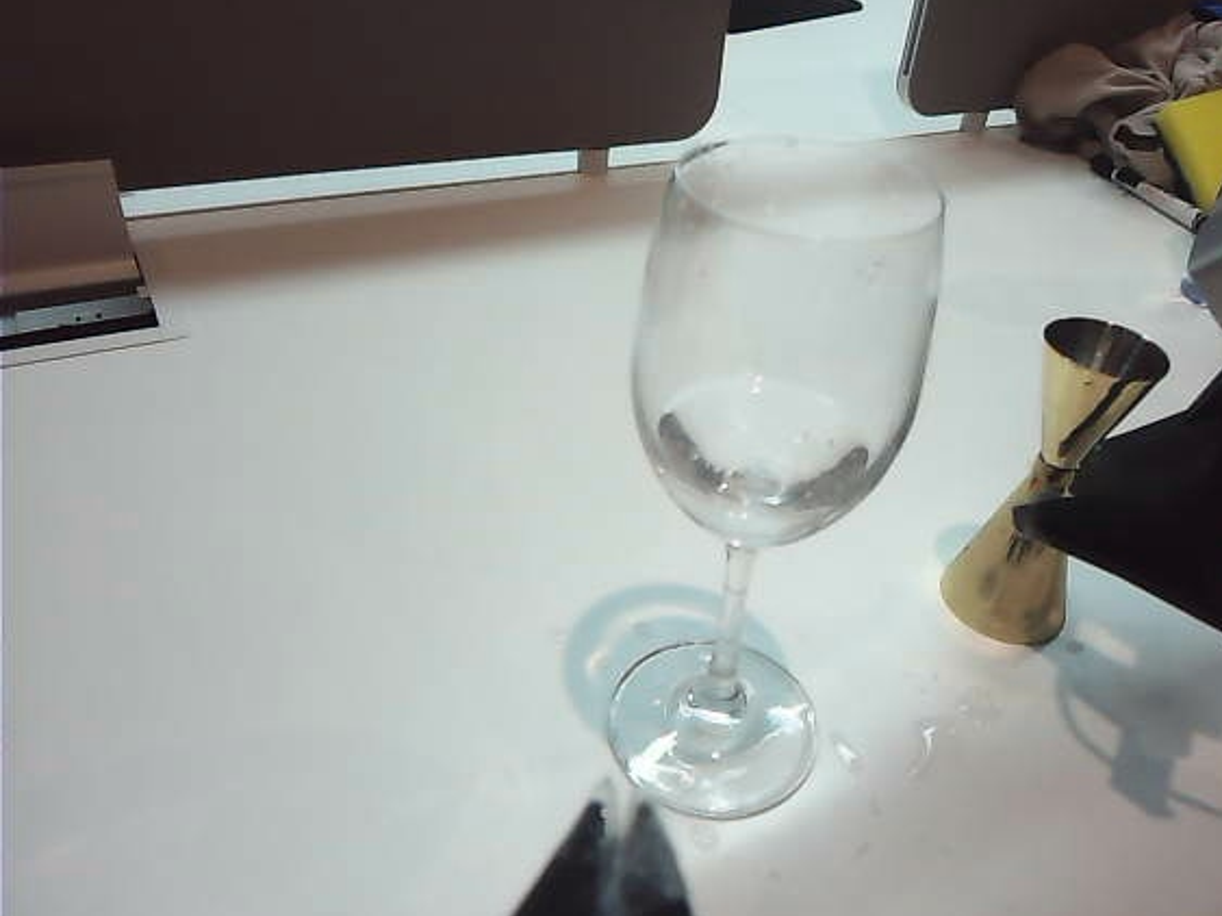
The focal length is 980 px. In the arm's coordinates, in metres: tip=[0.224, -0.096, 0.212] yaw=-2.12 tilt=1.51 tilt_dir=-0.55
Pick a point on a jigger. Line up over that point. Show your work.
Jigger: pixel (1006, 584)
Going straight down, the gripper lands: below the image
Offset right in the image ≈ 0.132 m
Offset up in the image ≈ 0.242 m
Image right, in the arm's axes = (cos(yaw), sin(yaw)) = (cos(-2.12), sin(-2.12)) = (-0.522, -0.853)
Image up, in the arm's axes = (-sin(yaw), cos(yaw)) = (0.853, -0.522)
Move = offset right × image right + offset up × image up = 0.132 × (-0.522, -0.853) + 0.242 × (0.853, -0.522) = (0.138, -0.239) m
New position = tip + move = (0.224, -0.096) + (0.138, -0.239) = (0.362, -0.335) m
Distance to move = √(0.138² + (-0.239)²) = 0.276 m
Lined up before moving (within 0.02 m)? 0.276 ≥ 0.02, so no
